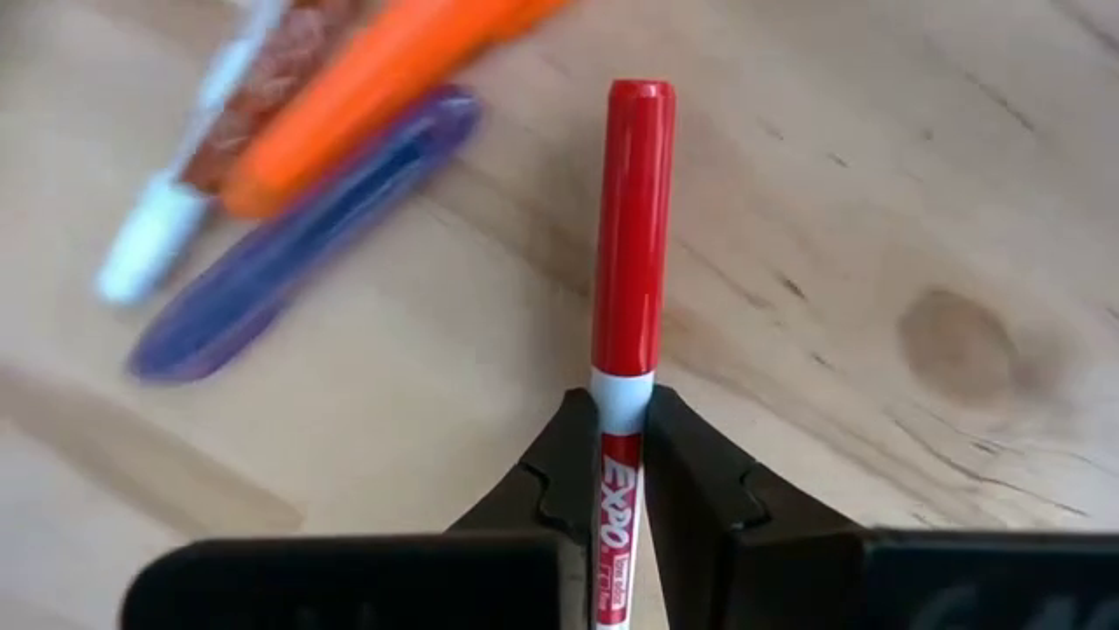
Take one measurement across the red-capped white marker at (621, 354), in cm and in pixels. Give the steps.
Actual size ~ 1.1 cm
Edges: (592, 352), (655, 357)
Size in pixels = sqrt((655 - 592)**2 + (357 - 352)**2) = 63 px
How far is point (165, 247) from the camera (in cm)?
10.7
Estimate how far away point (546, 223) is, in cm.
10.3
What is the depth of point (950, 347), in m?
0.105
